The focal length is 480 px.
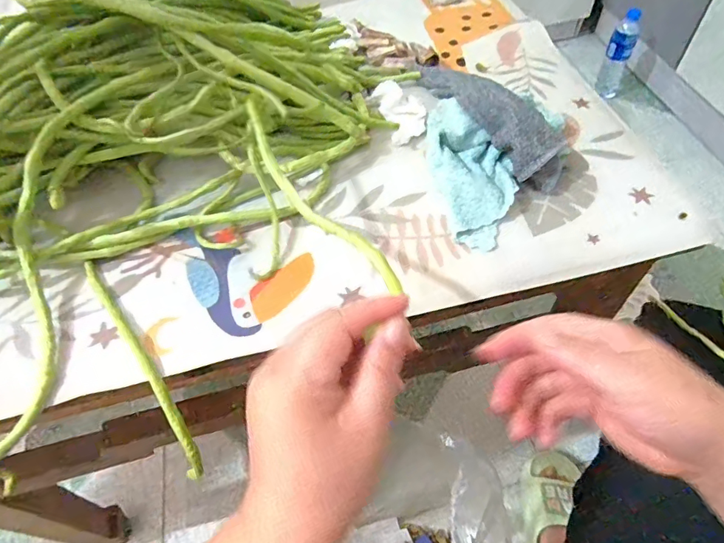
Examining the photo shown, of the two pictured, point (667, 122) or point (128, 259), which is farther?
point (667, 122)

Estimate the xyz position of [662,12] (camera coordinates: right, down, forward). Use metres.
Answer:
(0.828, -0.713, 1.264)

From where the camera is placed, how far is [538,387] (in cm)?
28.3

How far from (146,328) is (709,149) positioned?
1.407 meters

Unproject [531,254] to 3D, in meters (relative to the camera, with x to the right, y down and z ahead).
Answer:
(0.136, -0.013, 0.374)

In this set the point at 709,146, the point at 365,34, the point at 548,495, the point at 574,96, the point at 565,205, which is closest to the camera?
the point at 565,205

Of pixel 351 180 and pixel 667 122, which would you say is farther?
pixel 667 122

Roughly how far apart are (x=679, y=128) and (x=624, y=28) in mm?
313

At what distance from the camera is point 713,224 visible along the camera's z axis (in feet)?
3.320

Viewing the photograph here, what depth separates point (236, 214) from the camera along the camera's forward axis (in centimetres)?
40.1

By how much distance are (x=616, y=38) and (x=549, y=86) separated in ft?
3.250

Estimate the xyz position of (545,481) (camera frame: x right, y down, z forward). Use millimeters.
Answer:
(274, 313, 695)

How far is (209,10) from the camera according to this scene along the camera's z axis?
0.450 metres

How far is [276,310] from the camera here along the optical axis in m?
0.357

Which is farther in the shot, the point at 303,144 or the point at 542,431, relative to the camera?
the point at 303,144

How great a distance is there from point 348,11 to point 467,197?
1.272 ft

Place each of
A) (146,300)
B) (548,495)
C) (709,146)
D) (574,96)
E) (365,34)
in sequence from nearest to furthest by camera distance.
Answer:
(146,300), (574,96), (365,34), (548,495), (709,146)

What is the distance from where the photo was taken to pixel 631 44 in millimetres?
1217

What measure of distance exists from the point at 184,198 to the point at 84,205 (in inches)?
3.70

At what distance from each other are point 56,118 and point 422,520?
2.248ft

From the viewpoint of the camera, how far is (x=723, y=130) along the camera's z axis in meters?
1.142

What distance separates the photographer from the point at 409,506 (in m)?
0.728

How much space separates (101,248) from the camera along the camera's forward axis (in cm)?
38.5
